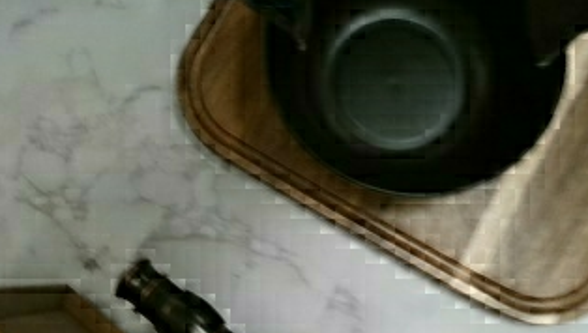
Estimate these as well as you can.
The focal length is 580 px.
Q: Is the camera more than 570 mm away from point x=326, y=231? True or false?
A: false
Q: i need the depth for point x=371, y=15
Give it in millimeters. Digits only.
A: 384
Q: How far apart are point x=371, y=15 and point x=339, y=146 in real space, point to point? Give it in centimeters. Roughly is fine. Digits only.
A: 9
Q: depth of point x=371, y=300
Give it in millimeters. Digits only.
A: 375
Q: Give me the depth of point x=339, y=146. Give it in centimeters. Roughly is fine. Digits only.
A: 36
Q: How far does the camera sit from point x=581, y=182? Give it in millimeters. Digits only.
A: 371
